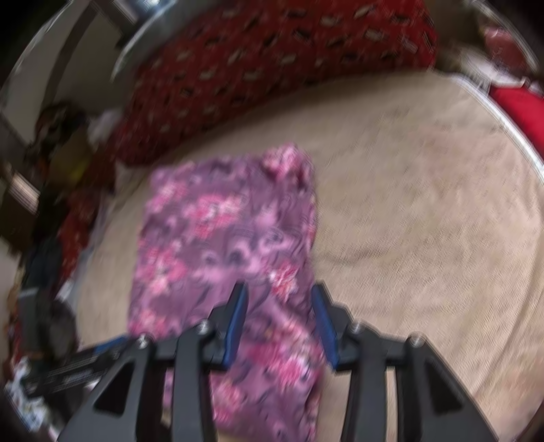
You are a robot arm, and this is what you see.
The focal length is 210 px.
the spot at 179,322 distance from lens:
155 millimetres
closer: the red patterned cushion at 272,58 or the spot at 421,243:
the spot at 421,243
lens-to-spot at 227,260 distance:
166 millimetres
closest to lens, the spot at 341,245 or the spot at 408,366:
the spot at 408,366
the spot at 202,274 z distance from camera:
165 millimetres
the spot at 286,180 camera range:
186 millimetres
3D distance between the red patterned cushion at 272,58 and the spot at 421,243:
439 millimetres
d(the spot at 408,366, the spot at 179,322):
170 millimetres
